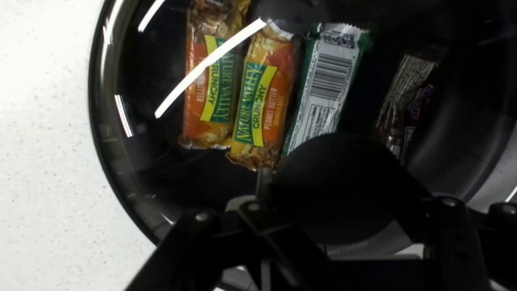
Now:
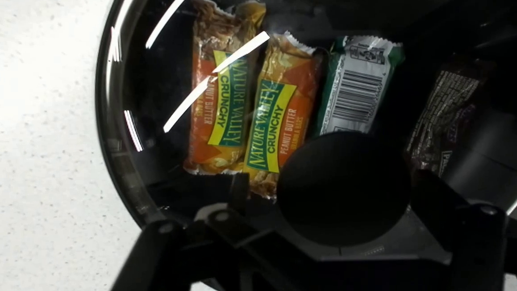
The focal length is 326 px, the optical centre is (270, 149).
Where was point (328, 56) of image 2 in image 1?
[305, 42]
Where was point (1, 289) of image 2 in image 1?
[3, 257]
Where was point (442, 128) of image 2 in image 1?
[405, 106]
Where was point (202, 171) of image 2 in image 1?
[195, 145]
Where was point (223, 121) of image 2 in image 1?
[213, 99]
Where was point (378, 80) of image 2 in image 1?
[349, 63]
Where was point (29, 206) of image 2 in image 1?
[32, 177]
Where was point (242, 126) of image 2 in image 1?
[230, 104]
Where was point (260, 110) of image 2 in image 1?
[246, 89]
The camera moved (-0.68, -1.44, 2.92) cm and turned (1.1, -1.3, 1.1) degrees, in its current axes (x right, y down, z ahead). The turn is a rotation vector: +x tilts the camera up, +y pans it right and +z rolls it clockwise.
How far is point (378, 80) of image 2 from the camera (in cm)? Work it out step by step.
Match in image 1: (349, 63)
Lens distortion: small
Corrected for the turn = (349, 63) rotated by (-1.1, 1.3, -1.1) degrees = (355, 68)
Shift in x = 355 - 378 = -23 px
Pixels from centre = 355 - 270 = 85 px
Depth = (focal length * move right - pixels from centre * move ahead) / shift = (326 * (-0.68) - 85 * 2.92) / (-23) = (-221.68 - 248.2) / (-23) = -469.88 / (-23) = 20.4 cm
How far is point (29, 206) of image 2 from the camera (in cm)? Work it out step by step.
Match in image 1: (32, 177)
Lens distortion: small
Corrected for the turn = (32, 177) rotated by (-1.1, 1.3, -1.1) degrees = (43, 187)
Shift in y = 187 - 206 = -19 px
Pixels from centre = 187 - 149 = 38 px
Depth = (focal length * move down - pixels from centre * move ahead) / shift = (326 * (-1.44) - 38 * 2.92) / (-19) = (-469.44 - 110.96) / (-19) = -580.4 / (-19) = 30.5 cm
